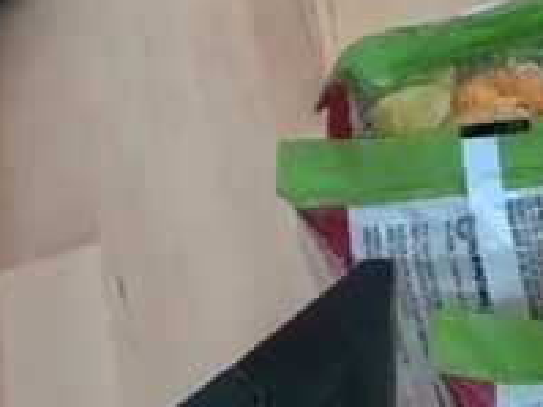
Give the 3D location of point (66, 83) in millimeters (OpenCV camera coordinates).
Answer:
(-77, -48, 363)

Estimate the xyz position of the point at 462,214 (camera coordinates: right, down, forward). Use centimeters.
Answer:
(4.0, 0.2, 18.3)

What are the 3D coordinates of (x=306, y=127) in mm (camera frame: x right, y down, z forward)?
(14, -28, 329)

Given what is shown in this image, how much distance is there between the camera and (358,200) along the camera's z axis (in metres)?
0.19

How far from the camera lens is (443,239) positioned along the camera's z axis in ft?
0.61

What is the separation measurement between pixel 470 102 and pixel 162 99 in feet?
0.61

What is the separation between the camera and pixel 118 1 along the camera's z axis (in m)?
0.37

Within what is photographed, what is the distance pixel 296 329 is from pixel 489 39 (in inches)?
4.49

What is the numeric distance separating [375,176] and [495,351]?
4.4 cm

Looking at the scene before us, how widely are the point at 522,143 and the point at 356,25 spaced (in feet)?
0.54

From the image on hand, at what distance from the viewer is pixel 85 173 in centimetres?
34.8

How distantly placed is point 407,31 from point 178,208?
16.6cm

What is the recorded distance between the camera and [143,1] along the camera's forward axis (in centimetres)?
36.5

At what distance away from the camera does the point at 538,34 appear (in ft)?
0.59

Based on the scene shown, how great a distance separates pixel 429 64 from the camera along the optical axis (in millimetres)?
183

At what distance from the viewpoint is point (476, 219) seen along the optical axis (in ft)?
0.60

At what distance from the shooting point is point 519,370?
0.18m

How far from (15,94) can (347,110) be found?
0.705ft
